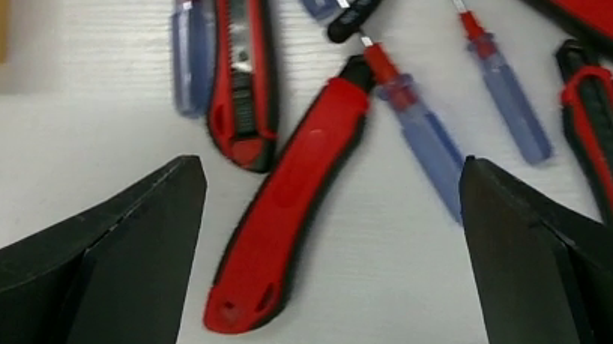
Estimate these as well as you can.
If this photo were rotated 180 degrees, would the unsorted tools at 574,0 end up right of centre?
no
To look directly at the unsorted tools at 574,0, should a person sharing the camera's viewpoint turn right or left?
right
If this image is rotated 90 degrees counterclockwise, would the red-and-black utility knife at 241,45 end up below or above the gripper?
below
